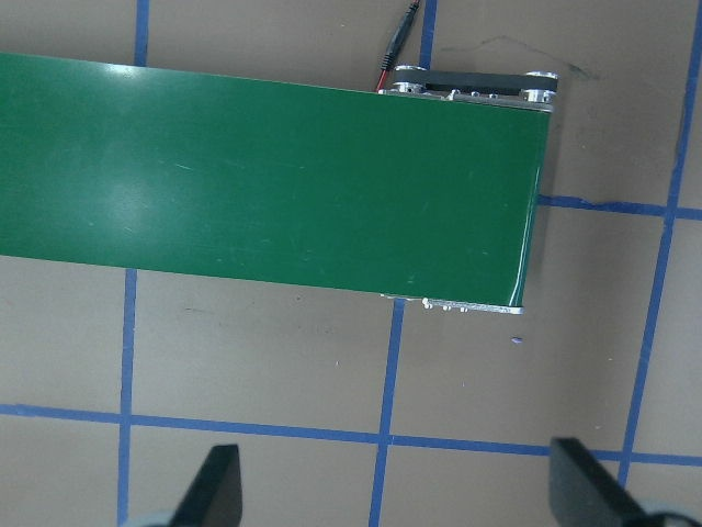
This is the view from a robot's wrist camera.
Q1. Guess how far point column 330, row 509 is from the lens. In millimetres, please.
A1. 490mm

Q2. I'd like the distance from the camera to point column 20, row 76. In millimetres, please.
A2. 363mm

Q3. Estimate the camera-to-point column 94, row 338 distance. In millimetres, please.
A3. 460mm

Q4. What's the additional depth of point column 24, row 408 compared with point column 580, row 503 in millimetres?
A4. 343mm

